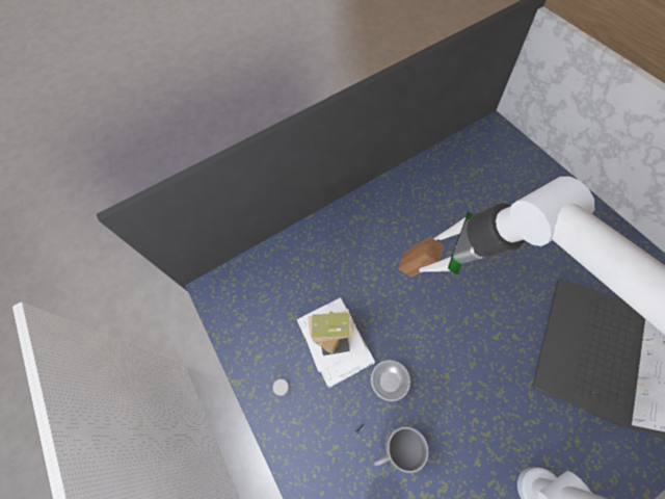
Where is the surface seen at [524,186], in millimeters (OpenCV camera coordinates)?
(616, -202, 1200)

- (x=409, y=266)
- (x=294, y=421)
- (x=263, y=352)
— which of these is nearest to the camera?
(x=409, y=266)

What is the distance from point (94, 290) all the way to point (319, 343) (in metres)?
1.475

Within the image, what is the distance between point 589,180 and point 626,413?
0.671 meters

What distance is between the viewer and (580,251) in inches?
17.37

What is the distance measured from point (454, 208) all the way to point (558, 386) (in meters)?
0.563

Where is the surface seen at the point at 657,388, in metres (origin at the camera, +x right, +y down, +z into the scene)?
(0.756, 0.323, 0.869)

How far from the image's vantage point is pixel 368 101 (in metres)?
0.943

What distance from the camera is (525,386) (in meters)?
0.943

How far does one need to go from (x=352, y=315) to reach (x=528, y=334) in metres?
0.472

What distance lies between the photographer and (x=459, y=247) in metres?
0.634

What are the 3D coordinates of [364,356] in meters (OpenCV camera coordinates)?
(0.084, 0.282, 0.987)

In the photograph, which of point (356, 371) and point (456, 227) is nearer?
point (456, 227)

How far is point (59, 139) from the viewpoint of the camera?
231.7cm

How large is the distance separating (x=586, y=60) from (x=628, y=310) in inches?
26.37

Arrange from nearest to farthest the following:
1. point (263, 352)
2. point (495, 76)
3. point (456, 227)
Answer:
point (456, 227)
point (263, 352)
point (495, 76)

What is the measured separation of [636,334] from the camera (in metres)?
0.966

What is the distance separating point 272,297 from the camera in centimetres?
109.8

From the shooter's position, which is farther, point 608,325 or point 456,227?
point 608,325

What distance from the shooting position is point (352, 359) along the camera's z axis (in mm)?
985

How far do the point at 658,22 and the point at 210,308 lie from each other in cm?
270.6

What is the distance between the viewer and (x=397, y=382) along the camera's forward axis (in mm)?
966

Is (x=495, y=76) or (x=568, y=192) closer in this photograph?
(x=568, y=192)
